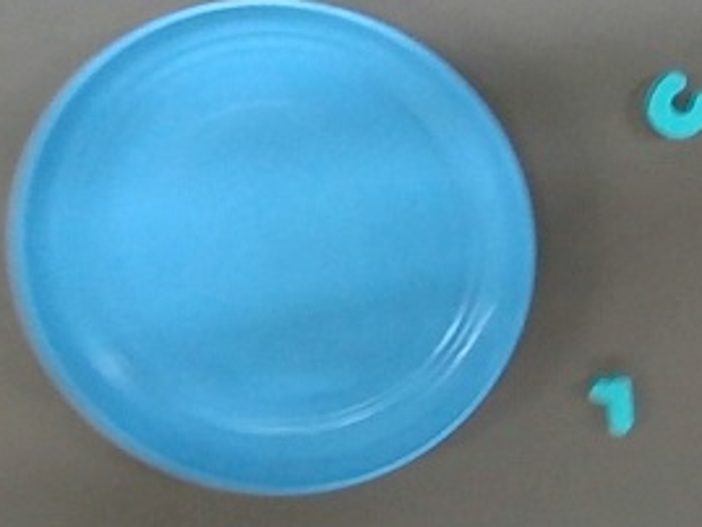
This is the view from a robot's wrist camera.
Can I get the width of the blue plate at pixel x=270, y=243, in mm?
196
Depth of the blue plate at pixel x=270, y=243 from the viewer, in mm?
400
